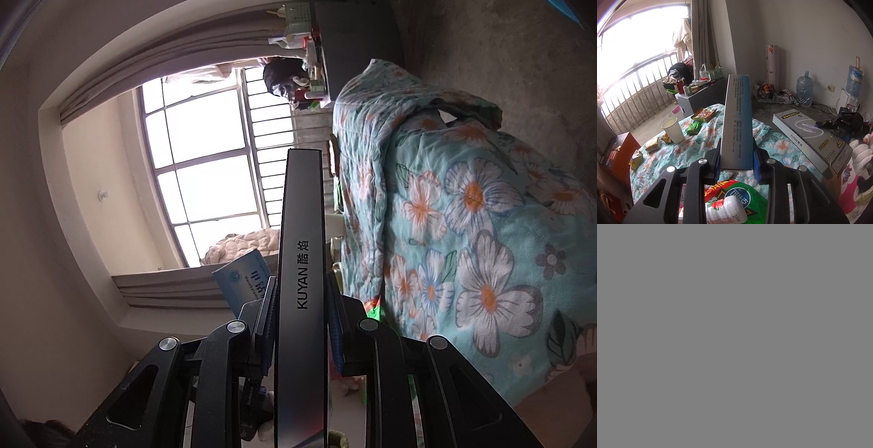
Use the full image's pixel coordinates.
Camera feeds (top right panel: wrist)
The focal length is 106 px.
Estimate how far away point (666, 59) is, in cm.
158.4
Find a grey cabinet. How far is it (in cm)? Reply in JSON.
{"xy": [700, 102], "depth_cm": 108.0}
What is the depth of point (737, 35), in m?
1.054
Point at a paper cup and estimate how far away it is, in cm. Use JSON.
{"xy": [673, 130], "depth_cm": 32.5}
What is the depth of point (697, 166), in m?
0.067
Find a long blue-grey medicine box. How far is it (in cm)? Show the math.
Location: (737, 119)
Edge pixels: (723, 122), (752, 122)
Apparent size = 752 - 723 = 29 px
Physical size: about 2.9 cm
Depth = focal length * physical size / apparent size = 106 * 2.9 / 29 = 10.6 cm
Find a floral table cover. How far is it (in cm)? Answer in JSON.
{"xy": [704, 143], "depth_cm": 34.0}
